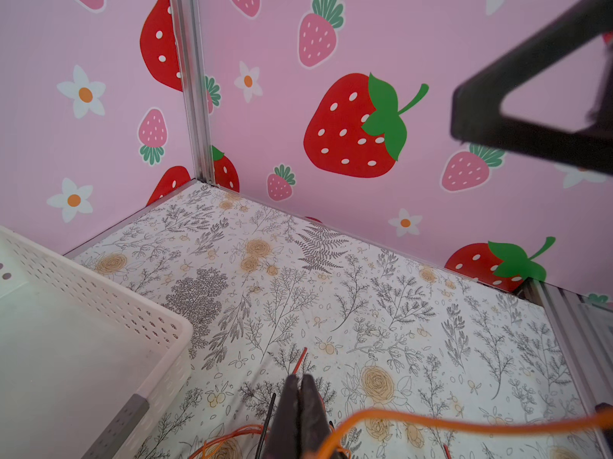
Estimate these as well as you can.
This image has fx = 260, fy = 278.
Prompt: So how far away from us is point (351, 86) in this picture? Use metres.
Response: 0.434

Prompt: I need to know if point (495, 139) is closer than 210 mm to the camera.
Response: Yes.

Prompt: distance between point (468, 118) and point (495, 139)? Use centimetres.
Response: 1.2

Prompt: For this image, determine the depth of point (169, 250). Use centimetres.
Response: 41.4

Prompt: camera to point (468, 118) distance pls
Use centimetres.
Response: 8.6

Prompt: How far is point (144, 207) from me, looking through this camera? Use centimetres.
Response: 51.8

